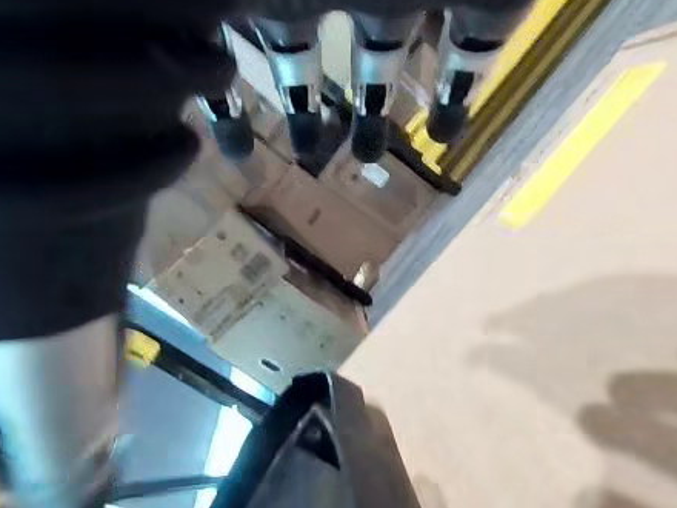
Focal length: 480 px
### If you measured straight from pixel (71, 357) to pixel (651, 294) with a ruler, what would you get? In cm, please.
I get 18.1cm.

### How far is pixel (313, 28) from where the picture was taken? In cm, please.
12.0cm.

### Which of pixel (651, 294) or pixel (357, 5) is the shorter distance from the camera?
Pixel (357, 5), I think.

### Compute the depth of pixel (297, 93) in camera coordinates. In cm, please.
Around 16.1cm.

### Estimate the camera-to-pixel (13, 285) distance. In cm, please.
Maybe 6.2cm.

